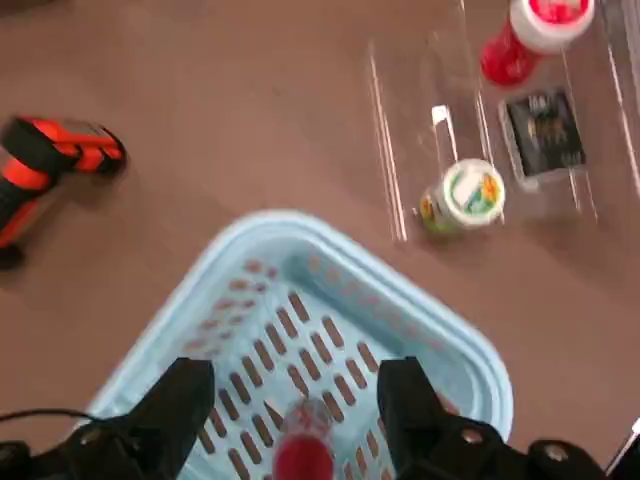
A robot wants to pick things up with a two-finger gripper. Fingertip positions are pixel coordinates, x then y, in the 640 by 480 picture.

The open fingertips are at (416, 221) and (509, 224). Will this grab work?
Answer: Yes

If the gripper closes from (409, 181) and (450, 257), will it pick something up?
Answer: No

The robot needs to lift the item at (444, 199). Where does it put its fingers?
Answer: [[439, 163], [486, 236]]

